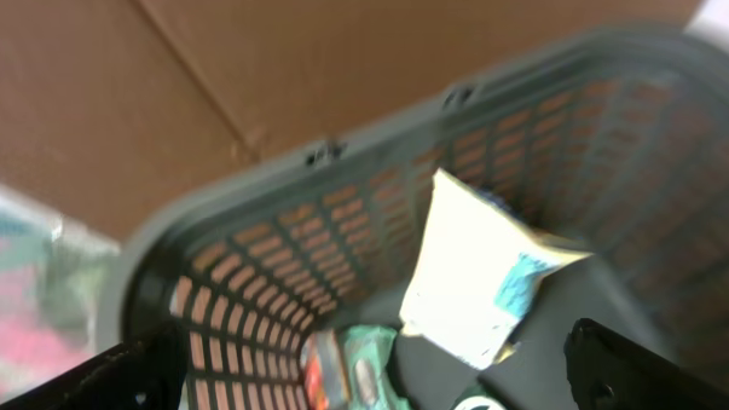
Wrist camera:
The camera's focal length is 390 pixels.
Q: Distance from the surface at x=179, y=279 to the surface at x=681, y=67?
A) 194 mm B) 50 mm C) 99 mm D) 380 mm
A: D
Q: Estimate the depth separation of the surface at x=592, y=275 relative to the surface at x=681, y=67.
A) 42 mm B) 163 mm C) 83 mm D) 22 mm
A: B
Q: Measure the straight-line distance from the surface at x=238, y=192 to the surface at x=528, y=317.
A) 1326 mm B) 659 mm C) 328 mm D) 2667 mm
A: C
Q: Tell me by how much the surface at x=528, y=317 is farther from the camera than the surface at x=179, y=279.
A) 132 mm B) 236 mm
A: A
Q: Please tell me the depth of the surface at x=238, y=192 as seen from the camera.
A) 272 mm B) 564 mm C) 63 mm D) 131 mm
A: A
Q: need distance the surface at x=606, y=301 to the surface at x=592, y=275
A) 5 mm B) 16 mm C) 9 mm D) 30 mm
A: D
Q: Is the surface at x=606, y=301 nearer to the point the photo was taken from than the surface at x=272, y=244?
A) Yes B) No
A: B
